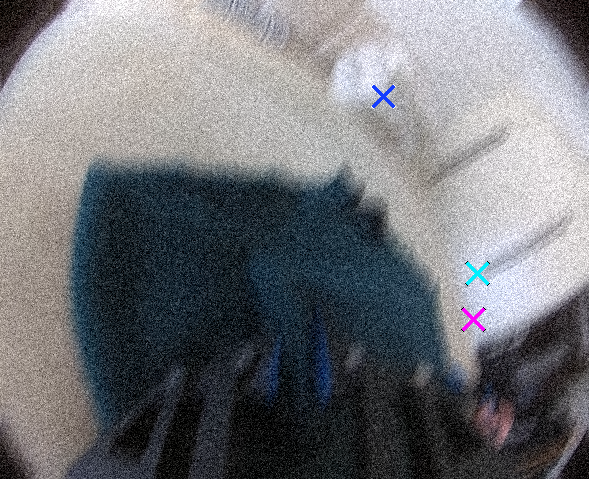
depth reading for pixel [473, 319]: 127.7 cm
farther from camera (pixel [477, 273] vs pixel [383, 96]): pixel [477, 273]
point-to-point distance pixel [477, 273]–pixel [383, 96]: 144.1 cm
